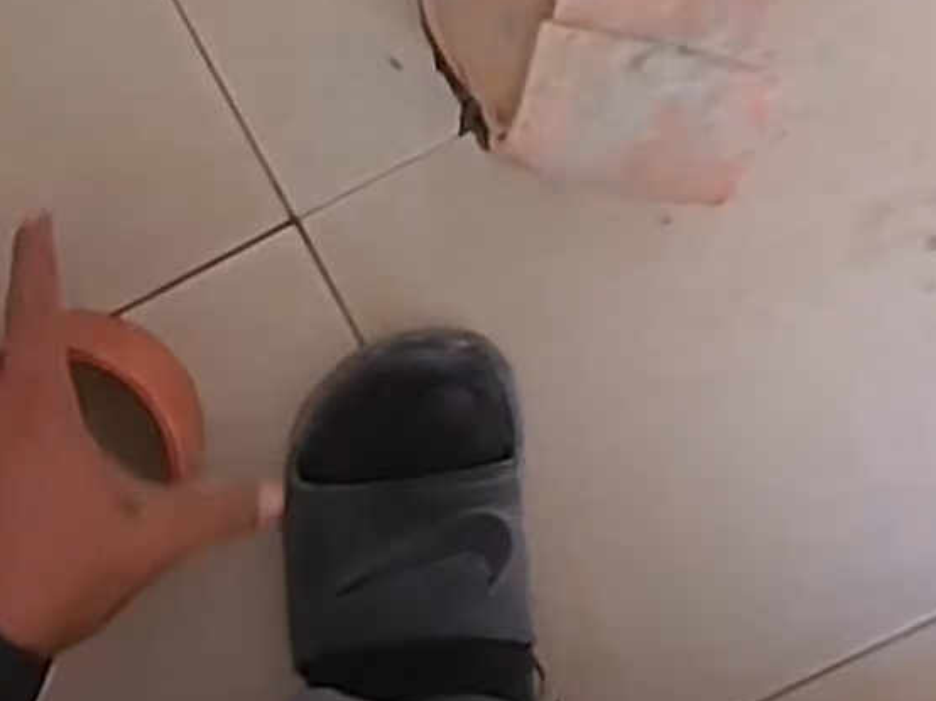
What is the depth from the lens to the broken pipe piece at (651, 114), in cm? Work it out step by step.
Edge pixels: (521, 92), (758, 141)
Actual size across the line of sight ≈ 8.7 cm
Apparent size = √((758 − 521)² + (141 − 92)²) = 242 px
Focal length ≈ 1330 px
Depth = focal length × actual size ÷ apparent size = 1330 × 8.7 ÷ 242 = 47.8 cm
